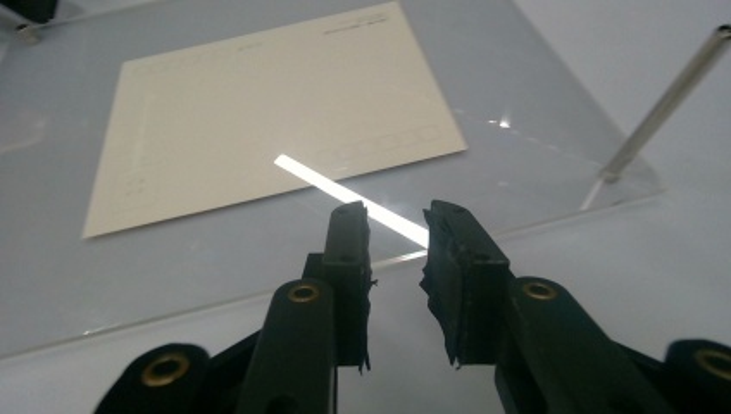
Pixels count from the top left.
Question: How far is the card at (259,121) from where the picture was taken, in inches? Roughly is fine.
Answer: 8 in

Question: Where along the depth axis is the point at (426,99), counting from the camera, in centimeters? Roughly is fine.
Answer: 20 cm

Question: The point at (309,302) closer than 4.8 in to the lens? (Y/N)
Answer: Y

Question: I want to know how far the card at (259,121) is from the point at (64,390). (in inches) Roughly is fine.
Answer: 6 in

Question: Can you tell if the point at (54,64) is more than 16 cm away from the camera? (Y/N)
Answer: Y

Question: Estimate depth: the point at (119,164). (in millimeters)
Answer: 199 mm

